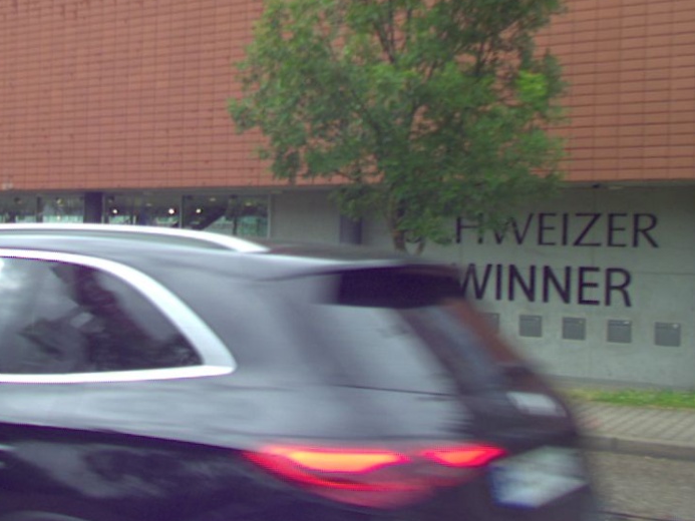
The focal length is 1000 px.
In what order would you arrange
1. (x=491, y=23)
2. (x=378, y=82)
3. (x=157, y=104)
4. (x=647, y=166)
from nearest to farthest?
(x=378, y=82) → (x=491, y=23) → (x=647, y=166) → (x=157, y=104)

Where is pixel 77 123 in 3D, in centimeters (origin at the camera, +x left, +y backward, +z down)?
(698, -2526, -347)

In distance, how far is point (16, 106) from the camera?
2609 cm

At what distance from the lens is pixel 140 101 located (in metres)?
24.5

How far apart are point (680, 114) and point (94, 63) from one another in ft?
44.1

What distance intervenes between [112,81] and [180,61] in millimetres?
2023

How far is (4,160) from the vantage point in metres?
26.2

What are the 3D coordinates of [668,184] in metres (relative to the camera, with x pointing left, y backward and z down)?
(-5.85, -21.14, -1.41)

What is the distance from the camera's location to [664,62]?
20290 mm

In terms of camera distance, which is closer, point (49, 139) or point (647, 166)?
point (647, 166)

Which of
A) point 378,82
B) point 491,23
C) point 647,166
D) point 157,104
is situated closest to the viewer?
point 378,82

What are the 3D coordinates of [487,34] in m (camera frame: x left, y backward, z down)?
(-1.88, -15.13, -3.14)

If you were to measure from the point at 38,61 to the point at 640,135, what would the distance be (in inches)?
581

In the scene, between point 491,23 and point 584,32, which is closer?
point 491,23

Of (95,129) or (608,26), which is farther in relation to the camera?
(95,129)

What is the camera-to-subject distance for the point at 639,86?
20456 mm

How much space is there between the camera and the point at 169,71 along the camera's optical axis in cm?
2424

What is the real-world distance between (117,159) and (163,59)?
2.71 m

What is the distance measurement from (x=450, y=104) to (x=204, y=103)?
1019 centimetres

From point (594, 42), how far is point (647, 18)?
0.95m

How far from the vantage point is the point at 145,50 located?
24.5 metres

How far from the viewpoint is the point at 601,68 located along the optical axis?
815 inches

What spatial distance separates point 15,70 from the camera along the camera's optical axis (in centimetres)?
2606
